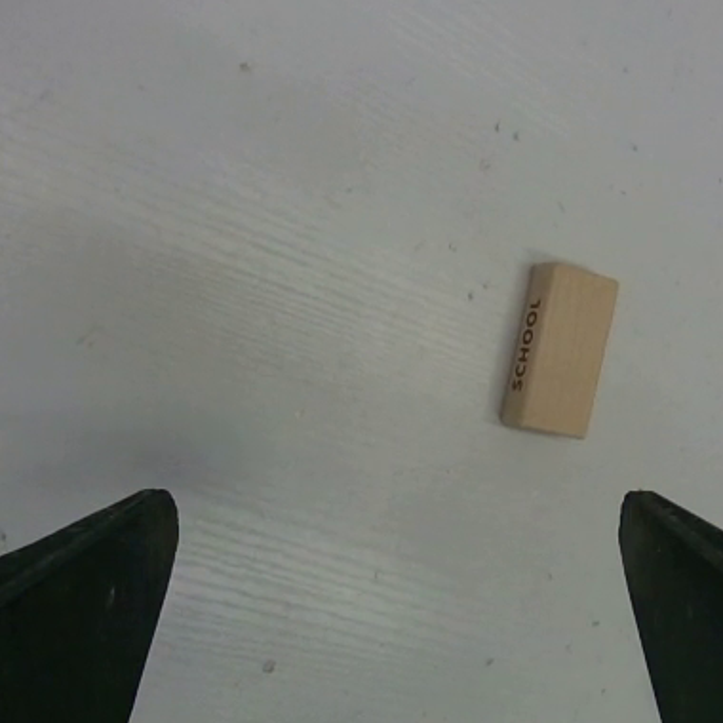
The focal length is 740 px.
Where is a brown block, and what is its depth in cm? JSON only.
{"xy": [567, 309], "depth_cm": 26.2}
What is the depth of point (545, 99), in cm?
26.2
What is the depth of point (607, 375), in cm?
28.9
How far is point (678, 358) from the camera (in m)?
0.303
